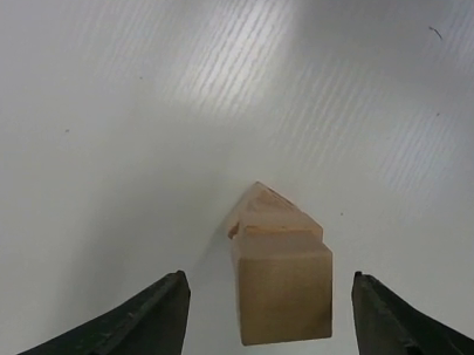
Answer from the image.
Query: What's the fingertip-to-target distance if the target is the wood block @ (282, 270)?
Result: 1.5cm.
